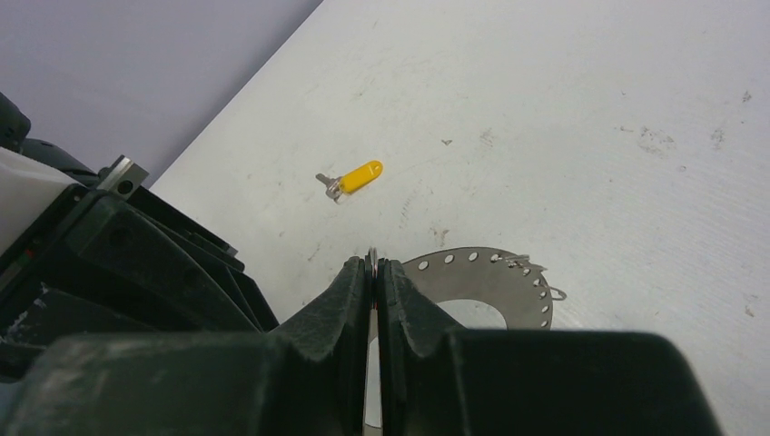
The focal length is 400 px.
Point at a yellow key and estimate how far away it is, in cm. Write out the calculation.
Position in the image: (357, 179)
Edge pixels: (339, 189), (381, 165)
Span in pixels = √((381 - 339)² + (189 - 165)²) = 48 px
Physical span ≈ 4.9 cm
Depth = focal length × physical span / span in pixels = 400 × 4.9 / 48 = 40.8 cm
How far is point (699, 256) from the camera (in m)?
0.218
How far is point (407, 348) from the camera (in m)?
0.067
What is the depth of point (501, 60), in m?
0.376
